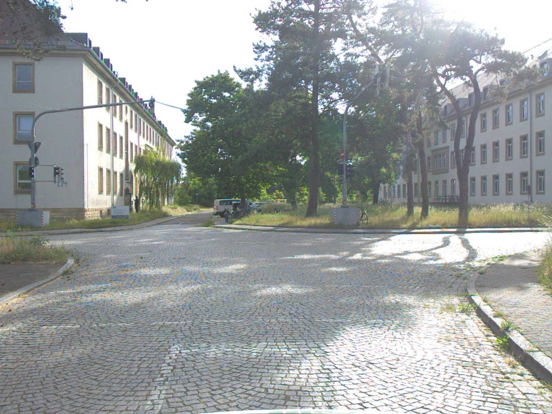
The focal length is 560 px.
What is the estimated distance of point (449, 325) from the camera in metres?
7.14

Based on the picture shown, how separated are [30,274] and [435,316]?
8454 mm

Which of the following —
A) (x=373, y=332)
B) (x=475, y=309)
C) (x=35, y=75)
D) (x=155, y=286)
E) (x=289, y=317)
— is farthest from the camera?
(x=35, y=75)

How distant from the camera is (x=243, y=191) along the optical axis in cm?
5103

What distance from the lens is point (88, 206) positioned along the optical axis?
42081mm

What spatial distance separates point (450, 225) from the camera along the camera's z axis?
29.8m

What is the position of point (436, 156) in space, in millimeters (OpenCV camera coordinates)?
(22701, -6791, 78199)

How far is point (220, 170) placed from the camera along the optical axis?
164 ft

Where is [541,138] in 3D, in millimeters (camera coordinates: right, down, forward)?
(25187, -6174, 52579)

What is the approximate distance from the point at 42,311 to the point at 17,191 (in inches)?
1416

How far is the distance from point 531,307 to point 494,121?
59.2m

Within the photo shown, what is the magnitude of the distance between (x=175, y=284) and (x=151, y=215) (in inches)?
1603

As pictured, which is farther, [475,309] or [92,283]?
[92,283]

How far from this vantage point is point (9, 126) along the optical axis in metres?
40.6

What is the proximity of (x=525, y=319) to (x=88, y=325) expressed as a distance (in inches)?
215

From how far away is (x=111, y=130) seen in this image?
50.5m

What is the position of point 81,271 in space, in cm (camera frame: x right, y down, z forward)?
(-438, 139, 1263)

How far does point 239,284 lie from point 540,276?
5.74 metres

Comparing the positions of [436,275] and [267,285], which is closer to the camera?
[267,285]

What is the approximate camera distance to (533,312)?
24.3ft

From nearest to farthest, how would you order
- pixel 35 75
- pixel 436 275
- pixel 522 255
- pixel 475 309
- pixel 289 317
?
pixel 289 317
pixel 475 309
pixel 436 275
pixel 522 255
pixel 35 75

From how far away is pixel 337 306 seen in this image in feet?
26.8
